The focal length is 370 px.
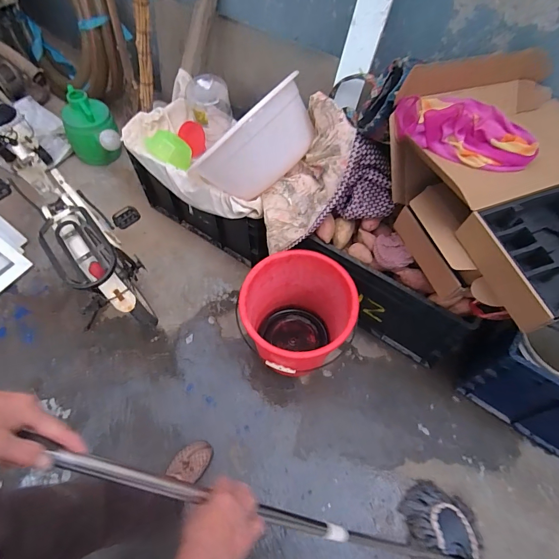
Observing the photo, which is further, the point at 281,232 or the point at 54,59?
the point at 54,59

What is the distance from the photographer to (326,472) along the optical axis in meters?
1.079

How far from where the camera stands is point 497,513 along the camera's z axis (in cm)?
102.5

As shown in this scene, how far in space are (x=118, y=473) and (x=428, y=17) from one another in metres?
1.252

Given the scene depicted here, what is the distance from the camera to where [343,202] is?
1.057 meters

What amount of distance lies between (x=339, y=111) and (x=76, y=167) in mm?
1291

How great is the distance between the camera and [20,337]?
1.280 metres

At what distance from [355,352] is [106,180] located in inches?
50.65

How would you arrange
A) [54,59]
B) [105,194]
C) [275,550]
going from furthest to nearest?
[54,59], [105,194], [275,550]

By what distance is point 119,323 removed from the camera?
129.7 cm

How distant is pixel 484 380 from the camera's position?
3.482 feet

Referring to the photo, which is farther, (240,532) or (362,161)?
(362,161)

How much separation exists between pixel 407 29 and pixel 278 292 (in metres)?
0.868

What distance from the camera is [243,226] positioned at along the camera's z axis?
4.609 ft

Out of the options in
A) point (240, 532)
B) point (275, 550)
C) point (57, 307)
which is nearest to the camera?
point (240, 532)

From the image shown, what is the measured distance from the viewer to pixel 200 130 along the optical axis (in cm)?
136.8

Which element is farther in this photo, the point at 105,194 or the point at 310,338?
the point at 105,194

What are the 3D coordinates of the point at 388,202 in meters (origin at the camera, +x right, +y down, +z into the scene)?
(0.306, -0.217, 1.043)

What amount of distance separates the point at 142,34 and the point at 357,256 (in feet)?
3.438

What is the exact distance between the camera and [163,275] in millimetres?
1415

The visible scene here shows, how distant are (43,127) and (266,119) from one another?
1398mm

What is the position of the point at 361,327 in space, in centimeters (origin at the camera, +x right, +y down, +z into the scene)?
(29.0, 16.9, 131.9)

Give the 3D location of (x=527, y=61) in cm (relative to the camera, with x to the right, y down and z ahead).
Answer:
(60.9, -53.4, 91.5)
